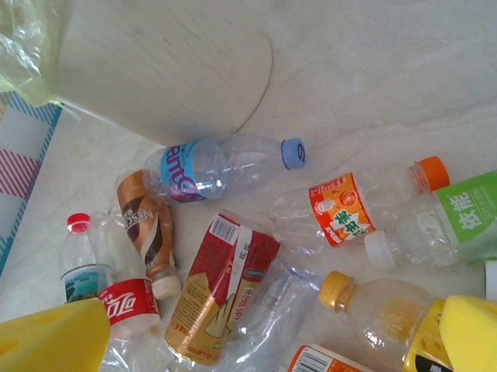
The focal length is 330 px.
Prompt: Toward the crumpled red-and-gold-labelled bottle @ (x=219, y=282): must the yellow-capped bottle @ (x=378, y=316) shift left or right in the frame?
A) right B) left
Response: B) left

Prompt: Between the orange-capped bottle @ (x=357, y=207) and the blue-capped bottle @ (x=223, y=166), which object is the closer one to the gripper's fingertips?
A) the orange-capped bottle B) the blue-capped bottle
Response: A) the orange-capped bottle

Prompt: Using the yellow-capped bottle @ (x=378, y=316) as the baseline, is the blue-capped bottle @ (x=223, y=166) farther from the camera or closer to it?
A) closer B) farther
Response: B) farther

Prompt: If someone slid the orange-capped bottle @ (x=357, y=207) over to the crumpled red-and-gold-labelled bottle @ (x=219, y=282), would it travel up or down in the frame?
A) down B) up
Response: A) down

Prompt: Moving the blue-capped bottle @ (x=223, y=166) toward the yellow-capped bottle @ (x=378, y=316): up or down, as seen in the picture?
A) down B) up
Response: A) down

